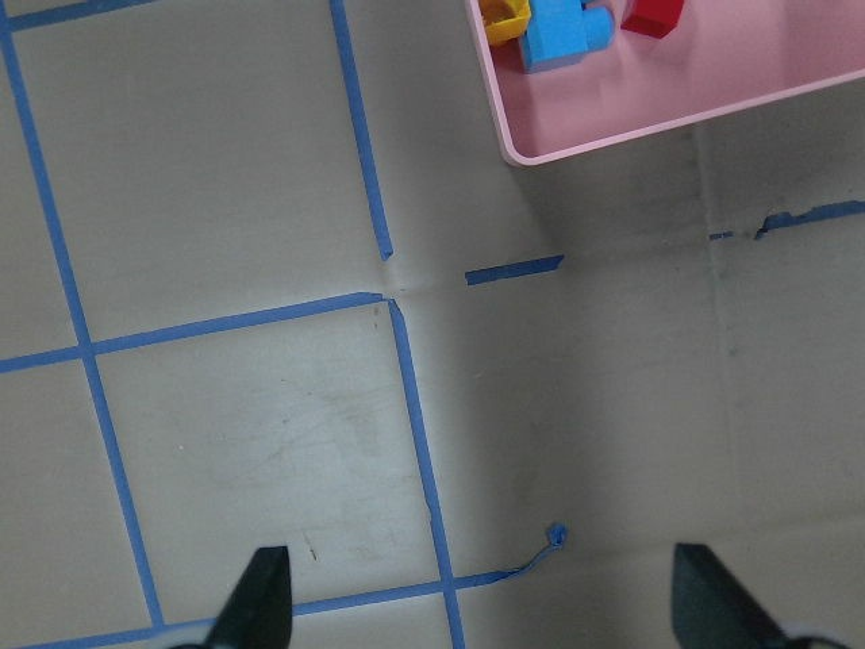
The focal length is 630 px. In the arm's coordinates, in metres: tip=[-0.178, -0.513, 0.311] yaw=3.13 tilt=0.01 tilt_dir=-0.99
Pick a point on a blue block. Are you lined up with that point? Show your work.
Blue block: pixel (565, 30)
Spot straight below the gripper: (459, 360)
Error right in the image ~ 0.073 m
Error up in the image ~ 0.222 m
Image right, in the arm's axes = (cos(yaw), sin(yaw)) = (cos(3.13), sin(3.13)) = (-1.000, 0.012)
Image up, in the arm's axes = (-sin(yaw), cos(yaw)) = (-0.012, -1.000)
Move = error right * image right + error up * image up = 0.073 * (-1.000, 0.012) + 0.222 * (-0.012, -1.000) = (-0.076, -0.221) m
Target = tip + move = (-0.178, -0.513) + (-0.076, -0.221) = (-0.254, -0.734) m
Distance to move = sqrt((-0.076)**2 + (-0.221)**2) = 0.234 m
Lined up (within 0.02 m)? 0.234 >= 0.02, so no
